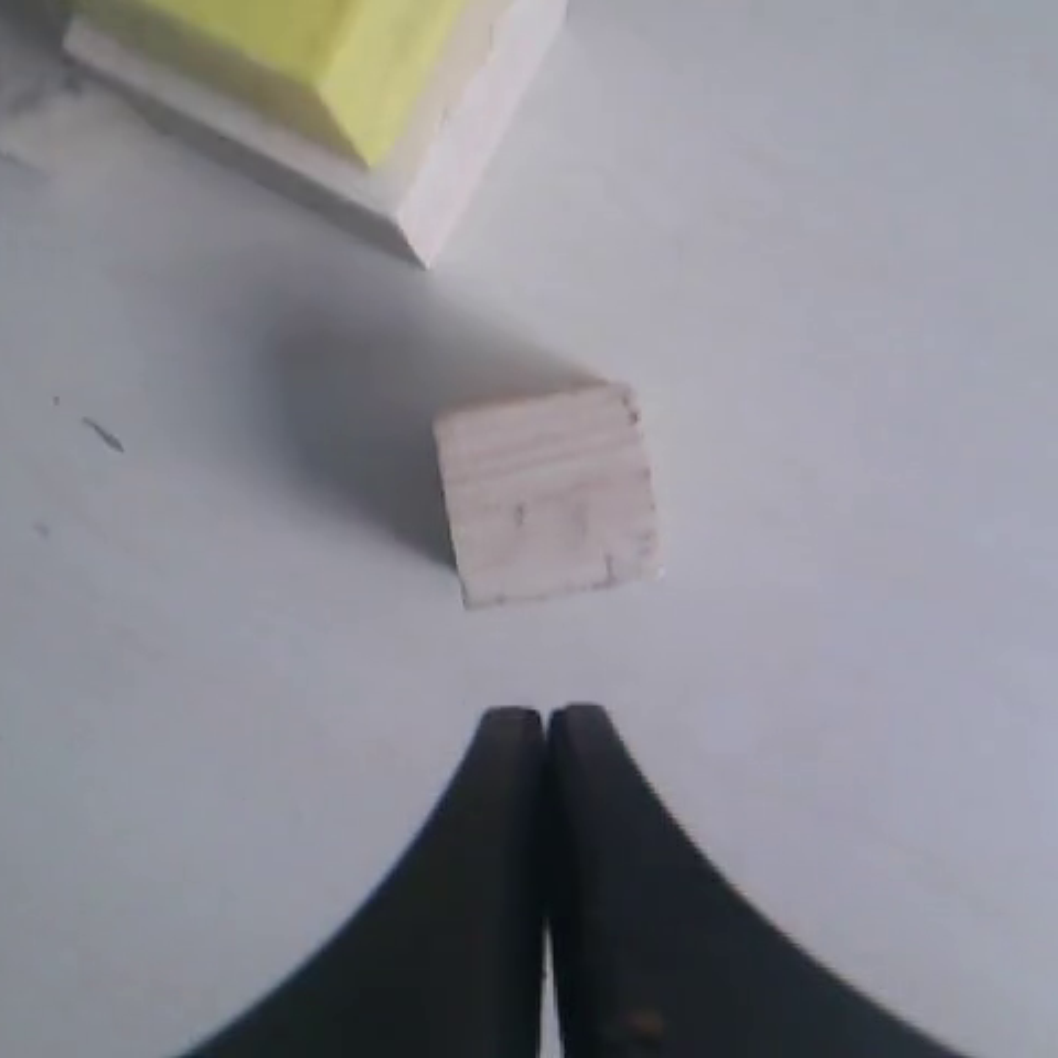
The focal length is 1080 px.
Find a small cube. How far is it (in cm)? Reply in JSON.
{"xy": [547, 479], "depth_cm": 26.2}
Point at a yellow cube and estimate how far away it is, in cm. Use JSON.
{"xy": [338, 71], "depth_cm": 17.8}
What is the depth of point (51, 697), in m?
0.316
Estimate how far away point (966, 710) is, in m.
0.314
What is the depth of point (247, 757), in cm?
31.6
